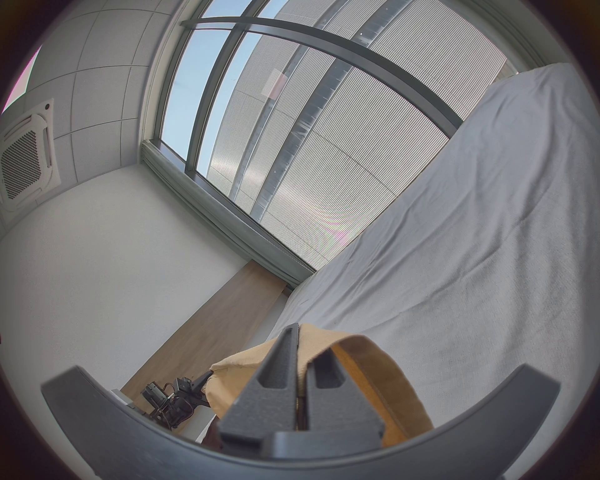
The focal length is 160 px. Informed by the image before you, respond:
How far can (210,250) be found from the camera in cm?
134.6

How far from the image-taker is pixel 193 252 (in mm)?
1235

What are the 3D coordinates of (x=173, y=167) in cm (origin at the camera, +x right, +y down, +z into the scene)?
(-127.3, -73.2, 128.7)

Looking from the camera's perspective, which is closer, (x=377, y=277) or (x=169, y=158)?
(x=377, y=277)

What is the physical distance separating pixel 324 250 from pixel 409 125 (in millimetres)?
1024

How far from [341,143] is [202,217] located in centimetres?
132.1

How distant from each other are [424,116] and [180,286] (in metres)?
1.933

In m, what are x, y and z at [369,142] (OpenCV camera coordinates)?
(0.409, -0.577, 0.817)

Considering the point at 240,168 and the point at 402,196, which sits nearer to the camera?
the point at 402,196

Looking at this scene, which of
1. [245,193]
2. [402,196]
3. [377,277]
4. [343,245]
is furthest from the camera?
[245,193]

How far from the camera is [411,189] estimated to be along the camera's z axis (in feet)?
2.088

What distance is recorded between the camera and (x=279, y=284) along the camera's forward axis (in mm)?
1371

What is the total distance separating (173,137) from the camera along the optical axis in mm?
1396

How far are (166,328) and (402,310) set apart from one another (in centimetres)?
124.7

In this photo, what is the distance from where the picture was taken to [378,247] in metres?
0.578

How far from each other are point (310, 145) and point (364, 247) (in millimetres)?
727

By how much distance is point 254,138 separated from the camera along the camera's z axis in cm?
106.7

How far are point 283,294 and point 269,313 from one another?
22.5 centimetres

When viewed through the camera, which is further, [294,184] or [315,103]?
[294,184]

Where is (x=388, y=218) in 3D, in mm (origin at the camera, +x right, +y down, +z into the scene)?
(408, -101, 683)

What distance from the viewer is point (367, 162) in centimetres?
87.5

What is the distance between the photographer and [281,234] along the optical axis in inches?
53.61

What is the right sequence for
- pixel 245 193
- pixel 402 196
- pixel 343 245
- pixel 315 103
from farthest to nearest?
pixel 245 193 → pixel 343 245 → pixel 315 103 → pixel 402 196
